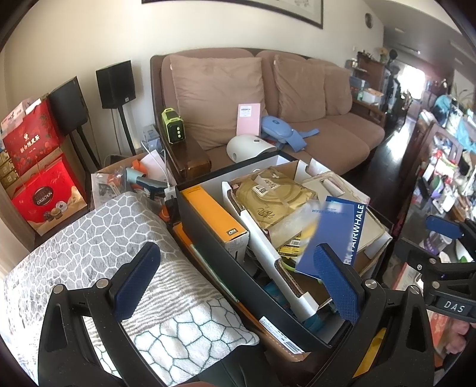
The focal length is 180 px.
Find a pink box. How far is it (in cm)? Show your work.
Position in the image: (248, 119)
Endpoints: (236, 119), (260, 119)
Apparent span = 260 − 236 = 24 px
Real span ≈ 11.7 cm
Distance from the camera = focal length × real span ÷ apparent span = 180 × 11.7 ÷ 24 = 87.8 cm
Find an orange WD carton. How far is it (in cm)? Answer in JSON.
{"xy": [214, 211], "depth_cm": 27.8}
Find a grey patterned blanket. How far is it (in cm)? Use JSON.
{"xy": [98, 256], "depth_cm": 26.3}
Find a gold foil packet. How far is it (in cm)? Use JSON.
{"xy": [274, 196], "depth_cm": 24.6}
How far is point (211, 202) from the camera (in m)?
0.295
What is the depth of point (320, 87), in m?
1.188
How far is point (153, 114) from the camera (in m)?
0.987
